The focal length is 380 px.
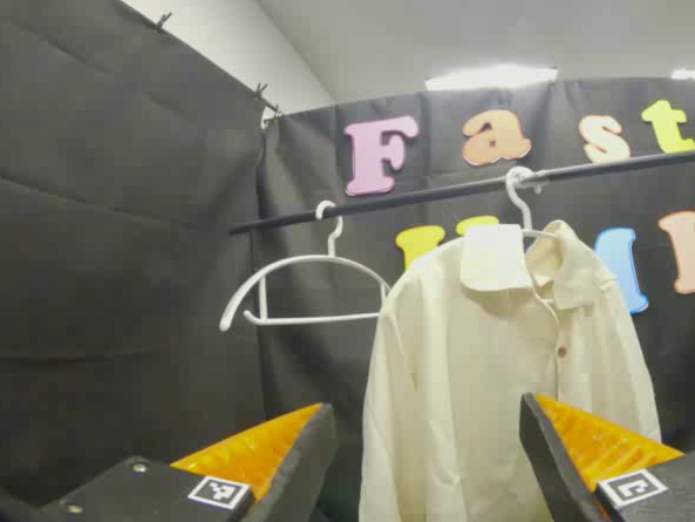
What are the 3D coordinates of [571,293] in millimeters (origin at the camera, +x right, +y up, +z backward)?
(318, -63, -470)

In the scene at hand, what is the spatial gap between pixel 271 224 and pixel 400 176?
0.793 meters

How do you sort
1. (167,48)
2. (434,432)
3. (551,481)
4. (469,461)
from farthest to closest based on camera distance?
1. (167,48)
2. (469,461)
3. (434,432)
4. (551,481)

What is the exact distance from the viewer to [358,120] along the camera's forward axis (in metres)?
1.485

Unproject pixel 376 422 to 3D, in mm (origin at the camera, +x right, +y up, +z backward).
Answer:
(25, -217, -404)

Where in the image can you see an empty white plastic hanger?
[300,285]

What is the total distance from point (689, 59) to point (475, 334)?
2828mm

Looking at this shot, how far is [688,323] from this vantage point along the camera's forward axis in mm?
730

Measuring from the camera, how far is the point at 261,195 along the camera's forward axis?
149.8 cm

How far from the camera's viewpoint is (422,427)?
15.08 inches

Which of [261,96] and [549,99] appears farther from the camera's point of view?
[261,96]

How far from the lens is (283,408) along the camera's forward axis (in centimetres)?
119.0

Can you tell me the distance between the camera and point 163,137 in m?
1.064

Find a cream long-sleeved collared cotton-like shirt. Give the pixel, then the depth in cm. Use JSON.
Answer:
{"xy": [495, 401], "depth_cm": 43.7}

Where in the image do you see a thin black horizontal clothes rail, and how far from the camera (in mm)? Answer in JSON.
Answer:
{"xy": [518, 182], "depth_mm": 492}

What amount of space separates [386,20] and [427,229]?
6.309 ft

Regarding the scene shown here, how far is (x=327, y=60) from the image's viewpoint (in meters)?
2.628

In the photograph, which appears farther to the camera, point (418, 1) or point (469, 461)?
point (418, 1)

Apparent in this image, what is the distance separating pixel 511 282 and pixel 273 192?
1.235 meters

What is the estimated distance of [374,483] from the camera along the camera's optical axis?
377 mm
